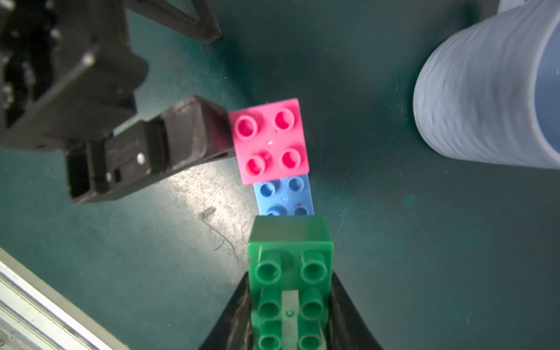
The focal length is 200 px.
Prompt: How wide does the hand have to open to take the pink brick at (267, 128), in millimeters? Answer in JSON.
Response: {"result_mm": 33}

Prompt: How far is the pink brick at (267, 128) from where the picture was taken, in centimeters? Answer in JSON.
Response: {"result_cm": 9.2}

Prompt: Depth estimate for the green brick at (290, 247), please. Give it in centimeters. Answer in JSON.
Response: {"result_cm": 6.8}

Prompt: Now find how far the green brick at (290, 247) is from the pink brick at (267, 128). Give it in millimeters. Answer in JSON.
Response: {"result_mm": 51}

